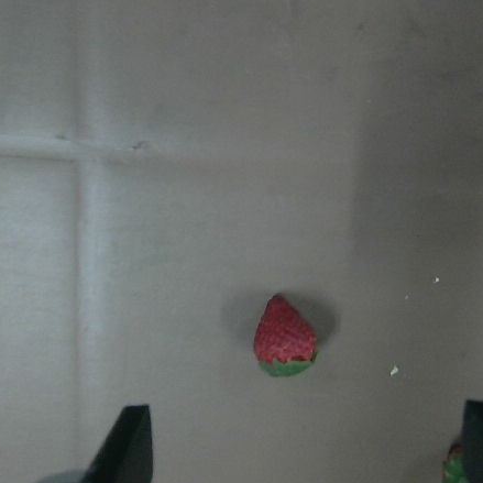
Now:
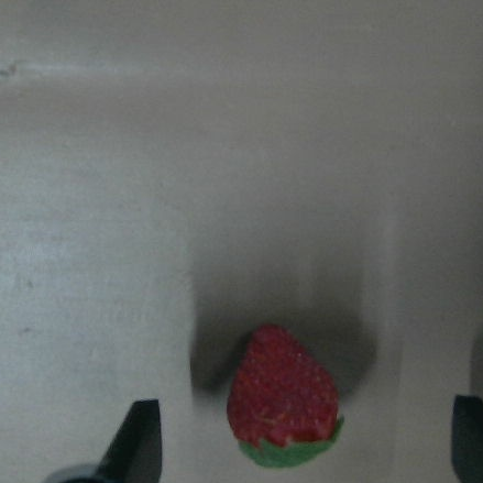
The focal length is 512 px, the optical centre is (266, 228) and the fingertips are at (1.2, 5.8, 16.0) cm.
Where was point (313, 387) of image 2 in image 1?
[302, 332]
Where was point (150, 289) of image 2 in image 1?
[209, 275]
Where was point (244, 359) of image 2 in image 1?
[264, 315]
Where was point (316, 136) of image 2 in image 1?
[311, 192]
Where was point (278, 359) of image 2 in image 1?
[283, 315]
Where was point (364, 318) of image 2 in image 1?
[333, 296]
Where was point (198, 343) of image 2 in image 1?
[236, 307]
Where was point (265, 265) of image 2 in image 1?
[277, 263]
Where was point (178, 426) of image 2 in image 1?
[220, 355]
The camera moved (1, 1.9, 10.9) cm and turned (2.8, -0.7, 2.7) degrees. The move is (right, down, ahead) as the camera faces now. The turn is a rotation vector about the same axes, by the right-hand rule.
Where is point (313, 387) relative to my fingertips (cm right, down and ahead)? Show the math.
Match in image 1: (302, 332)
Lens distortion: small, but the point shifts too little to triangulate reliably
Depth by eye ≈ 13.6 cm
Right of the camera = (x − centre x) × depth ÷ focal length = (313 − 266) × 13.6 ÷ 512 = 1.2 cm
Down from the camera = (y − centre y) × depth ÷ focal length = (387 − 228) × 13.6 ÷ 512 = 4.2 cm
From the fingertips = (right, down, depth) − fingertips = (1.2, 4.2, 13.6) − (1.2, 5.8, 16.0) = (0.0, -1.6, -2.4) cm
Would the fingertips close on that exact spot? maybe
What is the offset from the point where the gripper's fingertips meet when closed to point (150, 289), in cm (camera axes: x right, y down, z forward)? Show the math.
Match in image 1: (209, 275)
Lens distortion: small
Corrected for the turn = (209, 275) rotated by (-2.8, 0.7, -2.7) degrees = (218, 303)
Disparity in x = 218 − 150 = 68 px
Pixels from centre = 218 − 266 = -48 px
Depth = (focal length × move right − pixels from centre × move ahead) ÷ disparity = (512 × 1 − (-48) × 10.9) ÷ 68 = (512 − (-523.2)) ÷ 68 = 1035.2 ÷ 68 = 15.2 cm
Right of the camera = (x − centre x) × depth ÷ focal length = (150 − 266) × 15.2 ÷ 512 = -3.4 cm
Down from the camera = (y − centre y) × depth ÷ focal length = (289 − 228) × 15.2 ÷ 512 = 1.8 cm
From the fingertips = (right, down, depth) − fingertips = (-3.4, 1.8, 15.2) − (1.2, 5.8, 16.0) = (-4.6, -4.0, -0.8) cm
Would the fingertips close on that exact spot? no
